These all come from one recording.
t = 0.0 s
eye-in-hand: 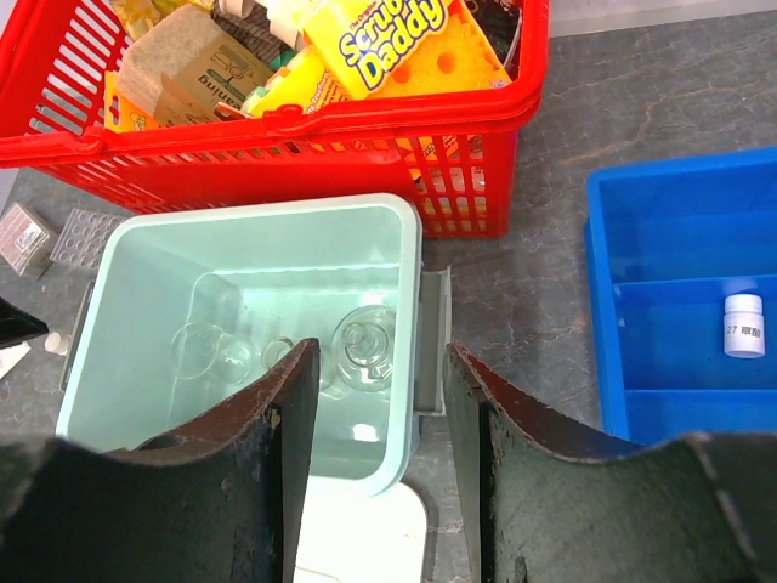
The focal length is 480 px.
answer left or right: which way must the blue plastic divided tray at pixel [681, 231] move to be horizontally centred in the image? left
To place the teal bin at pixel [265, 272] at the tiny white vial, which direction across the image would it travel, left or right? right
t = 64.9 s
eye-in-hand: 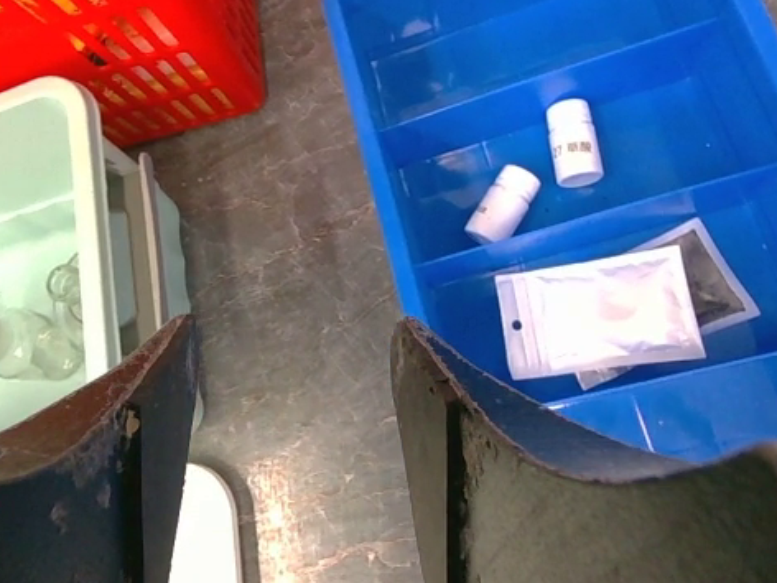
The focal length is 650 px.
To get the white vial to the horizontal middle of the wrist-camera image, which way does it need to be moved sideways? left
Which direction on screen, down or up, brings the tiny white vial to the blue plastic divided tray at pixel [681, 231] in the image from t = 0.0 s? up
